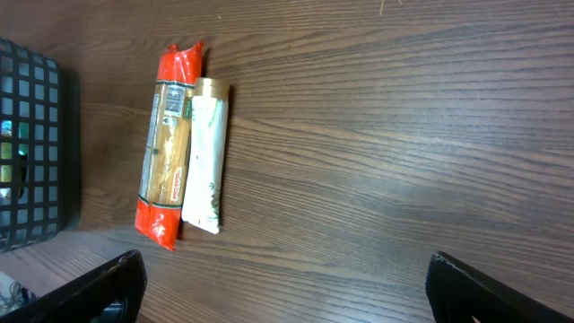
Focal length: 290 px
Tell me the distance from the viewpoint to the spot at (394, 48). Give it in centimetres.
33.1cm
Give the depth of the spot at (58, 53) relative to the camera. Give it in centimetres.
63.0cm
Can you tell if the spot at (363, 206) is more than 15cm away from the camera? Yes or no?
yes
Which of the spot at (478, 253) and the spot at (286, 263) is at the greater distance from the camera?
the spot at (286, 263)
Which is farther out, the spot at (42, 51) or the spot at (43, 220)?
the spot at (42, 51)
